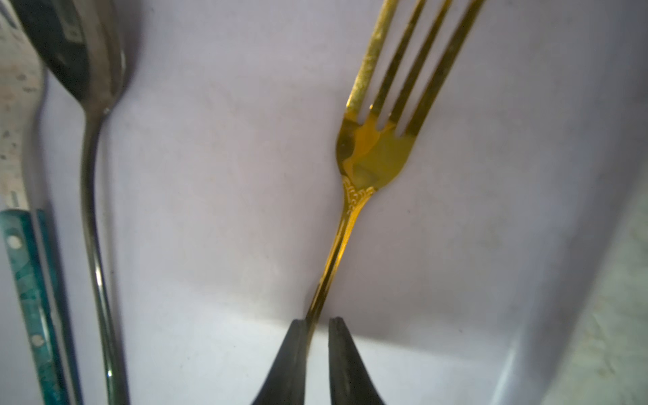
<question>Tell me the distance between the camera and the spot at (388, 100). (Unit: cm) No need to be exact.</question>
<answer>8</answer>
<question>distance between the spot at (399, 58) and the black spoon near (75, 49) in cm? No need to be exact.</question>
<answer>11</answer>
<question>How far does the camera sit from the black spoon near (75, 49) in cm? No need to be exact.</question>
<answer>7</answer>
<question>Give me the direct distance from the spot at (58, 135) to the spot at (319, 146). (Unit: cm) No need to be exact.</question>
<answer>11</answer>
